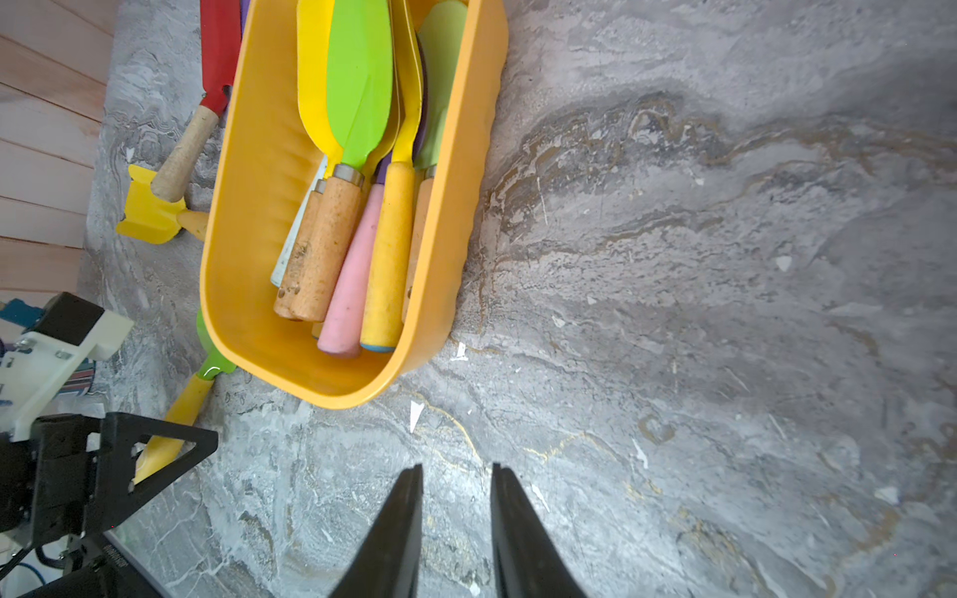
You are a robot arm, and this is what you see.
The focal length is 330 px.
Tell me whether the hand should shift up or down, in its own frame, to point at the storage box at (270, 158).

up

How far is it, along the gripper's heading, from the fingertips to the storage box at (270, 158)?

roughly 18.2 cm

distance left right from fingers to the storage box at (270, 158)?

left: 13.2 cm

